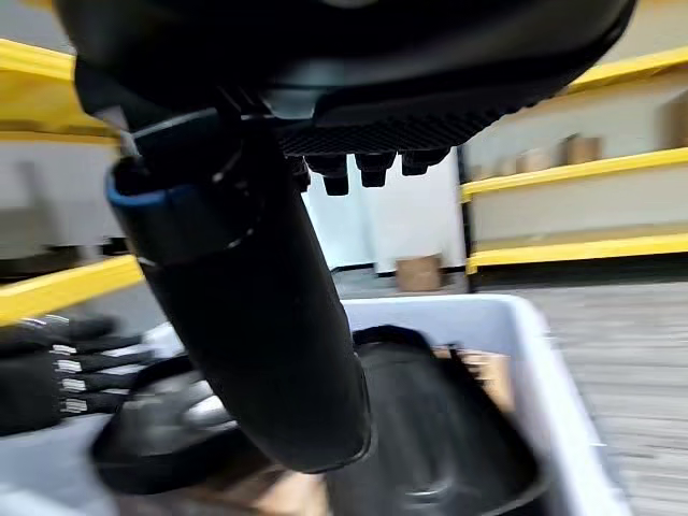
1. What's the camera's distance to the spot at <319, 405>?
70 millimeters
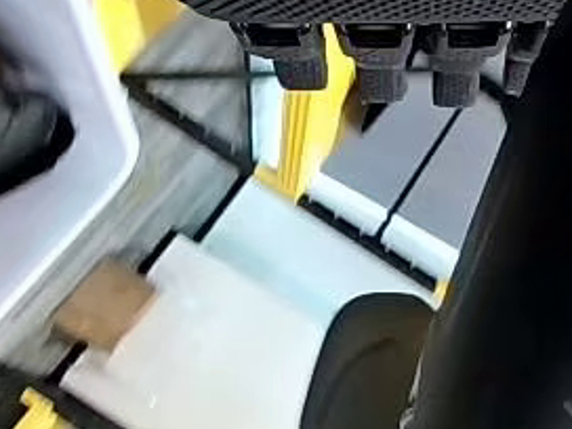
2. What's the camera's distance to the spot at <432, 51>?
133 millimeters
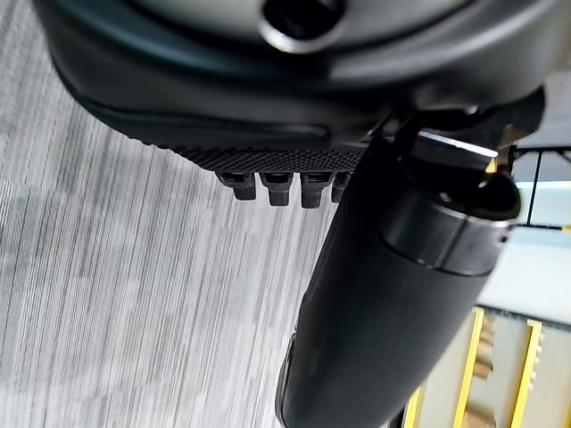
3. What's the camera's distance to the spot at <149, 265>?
680 millimeters
